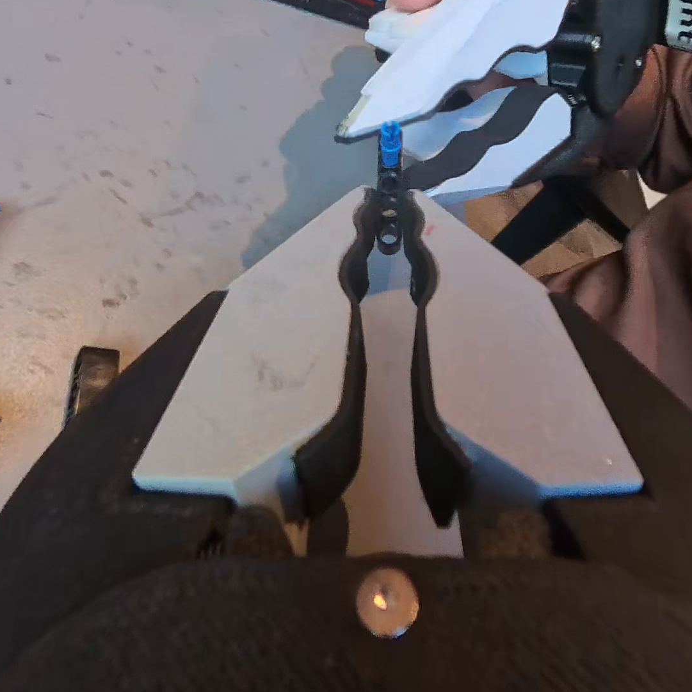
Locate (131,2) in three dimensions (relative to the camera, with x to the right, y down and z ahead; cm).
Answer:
(-8.0, -12.9, 17.8)

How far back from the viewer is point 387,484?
0.590ft

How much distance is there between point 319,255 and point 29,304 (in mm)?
76

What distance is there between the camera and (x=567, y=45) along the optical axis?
0.568 feet

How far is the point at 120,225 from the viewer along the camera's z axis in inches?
5.94

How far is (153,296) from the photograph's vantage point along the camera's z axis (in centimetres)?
15.1

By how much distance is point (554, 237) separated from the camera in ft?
1.643

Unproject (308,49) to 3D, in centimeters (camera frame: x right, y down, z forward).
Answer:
(-1.8, -14.9, 23.5)

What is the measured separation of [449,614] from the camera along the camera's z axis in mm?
55

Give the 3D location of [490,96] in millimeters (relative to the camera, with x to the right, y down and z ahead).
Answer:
(59, -102, 189)

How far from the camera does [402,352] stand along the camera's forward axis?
0.204 metres

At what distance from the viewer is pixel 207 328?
0.090m

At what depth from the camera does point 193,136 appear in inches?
6.93
